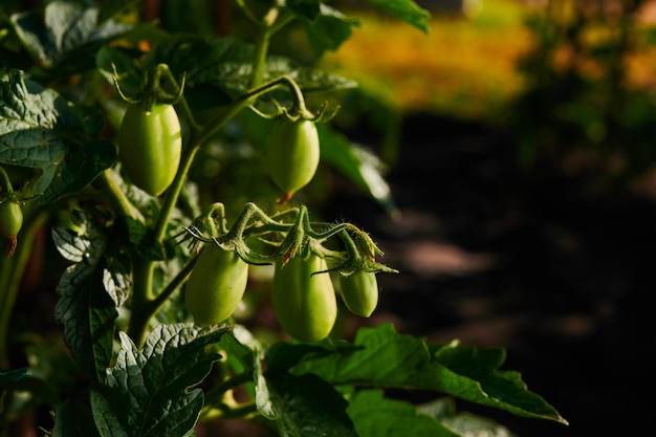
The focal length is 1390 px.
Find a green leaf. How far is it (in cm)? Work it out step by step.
Position in the image: (431, 370)
Endpoints: (299, 364), (565, 420)
Span in pixels = sqrt((565 - 299)^2 + (420 - 364)^2) = 272 px
True span: about 16.0 cm
Depth = focal length * true span / span in pixels = 1390 * 16.0 / 272 = 81.8 cm
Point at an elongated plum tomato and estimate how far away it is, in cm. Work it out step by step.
Position in the image: (150, 146)
Endpoints: (152, 106), (152, 195)
Span in pixels = 195 - 106 = 89 px
True span: about 4.8 cm
Depth = focal length * true span / span in pixels = 1390 * 4.8 / 89 = 75.0 cm
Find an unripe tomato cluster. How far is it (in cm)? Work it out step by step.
Position in the image: (288, 292)
Endpoints: (188, 284), (376, 301)
Span in pixels = sqrt((376 - 188)^2 + (301 - 284)^2) = 189 px
True span: about 10.0 cm
Depth = focal length * true span / span in pixels = 1390 * 10.0 / 189 = 73.5 cm
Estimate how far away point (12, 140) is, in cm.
73.2
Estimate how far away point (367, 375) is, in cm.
83.5
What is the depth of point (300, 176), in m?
0.792
